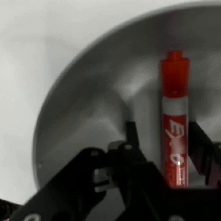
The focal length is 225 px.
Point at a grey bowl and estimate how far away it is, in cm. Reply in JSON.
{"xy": [74, 128], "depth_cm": 14.0}
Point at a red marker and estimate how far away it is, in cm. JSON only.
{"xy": [175, 106], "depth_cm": 14.8}
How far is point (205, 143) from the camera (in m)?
0.133
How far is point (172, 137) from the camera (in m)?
0.153
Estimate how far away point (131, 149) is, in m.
0.123
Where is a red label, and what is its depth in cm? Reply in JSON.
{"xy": [170, 147], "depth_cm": 15.5}
